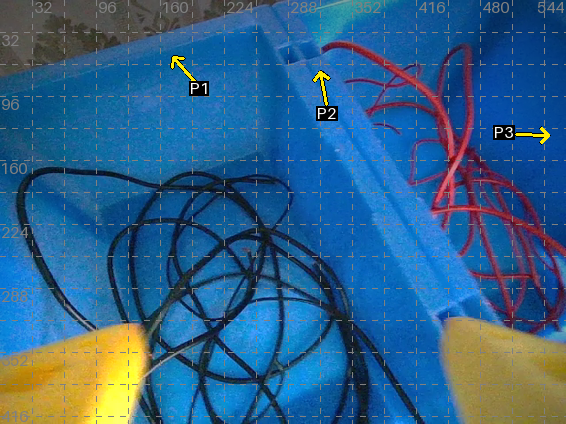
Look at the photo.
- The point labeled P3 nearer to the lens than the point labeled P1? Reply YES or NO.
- NO
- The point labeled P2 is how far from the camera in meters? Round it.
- 0.16 meters
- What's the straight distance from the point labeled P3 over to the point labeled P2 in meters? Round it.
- 0.16 meters
